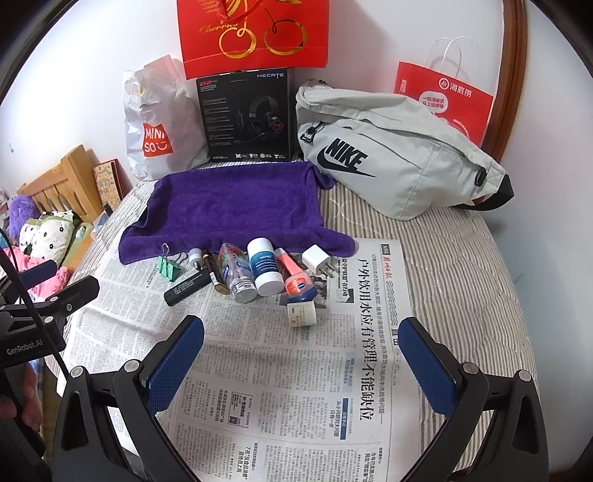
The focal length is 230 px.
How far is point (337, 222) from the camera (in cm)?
38.4
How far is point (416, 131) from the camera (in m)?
0.279
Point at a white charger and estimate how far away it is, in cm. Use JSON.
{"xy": [315, 258], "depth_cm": 30.3}
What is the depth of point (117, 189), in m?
0.668
